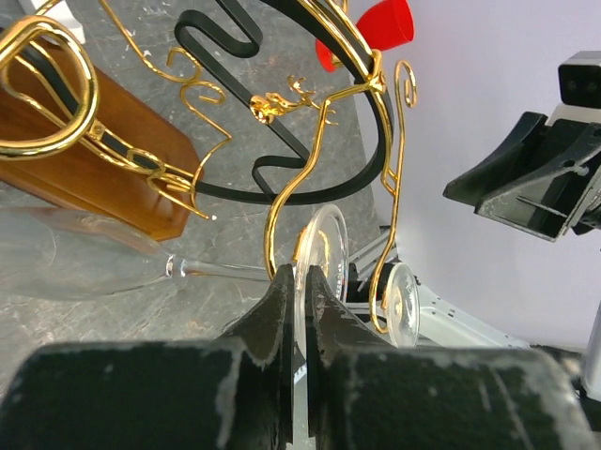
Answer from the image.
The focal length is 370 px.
What's the range from the camera to point (188, 42) (centimetres)?
20.5
What's the range from the camera to point (453, 49) (centimetres)?
72.4
What's the range from the camera to point (266, 49) (centimetres)?
57.6
What's the range from the camera to point (567, 239) (centimetres)?
70.1
What's the range from the camera to point (428, 200) (centimetres)?
83.8
What's the range from the camera to point (362, 60) (centimetres)?
18.9
